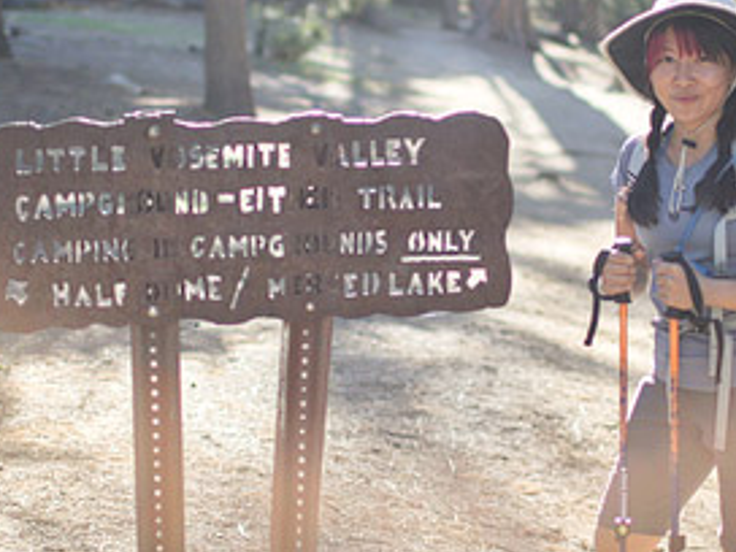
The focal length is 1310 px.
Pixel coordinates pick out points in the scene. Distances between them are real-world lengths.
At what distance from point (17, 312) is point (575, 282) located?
24.5 ft

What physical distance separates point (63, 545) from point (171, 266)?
1862mm

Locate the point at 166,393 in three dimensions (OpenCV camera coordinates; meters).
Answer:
(-0.54, 0.32, 3.59)

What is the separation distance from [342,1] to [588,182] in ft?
60.8

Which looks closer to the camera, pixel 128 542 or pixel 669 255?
pixel 669 255

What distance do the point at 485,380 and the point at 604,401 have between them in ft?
2.34

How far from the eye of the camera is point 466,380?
7625 mm

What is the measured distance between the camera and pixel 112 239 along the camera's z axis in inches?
136

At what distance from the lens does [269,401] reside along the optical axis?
677cm

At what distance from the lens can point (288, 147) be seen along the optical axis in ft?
11.5

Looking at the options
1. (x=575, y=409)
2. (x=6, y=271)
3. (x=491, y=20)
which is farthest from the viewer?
(x=491, y=20)

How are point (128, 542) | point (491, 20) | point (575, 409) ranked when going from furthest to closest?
point (491, 20)
point (575, 409)
point (128, 542)

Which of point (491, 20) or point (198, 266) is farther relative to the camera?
point (491, 20)

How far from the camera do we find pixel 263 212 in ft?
11.5

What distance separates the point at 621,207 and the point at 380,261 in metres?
0.71

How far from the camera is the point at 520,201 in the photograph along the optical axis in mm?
13864

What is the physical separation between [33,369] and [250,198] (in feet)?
12.0

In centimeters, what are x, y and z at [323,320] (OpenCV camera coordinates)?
(-12, 12, 364)

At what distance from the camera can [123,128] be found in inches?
135

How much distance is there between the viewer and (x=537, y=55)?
27.9 metres

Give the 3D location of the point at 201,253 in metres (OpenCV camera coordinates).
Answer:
(-0.44, -0.06, 3.49)

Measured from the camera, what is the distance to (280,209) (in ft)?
11.5

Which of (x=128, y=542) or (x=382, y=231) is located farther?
(x=128, y=542)
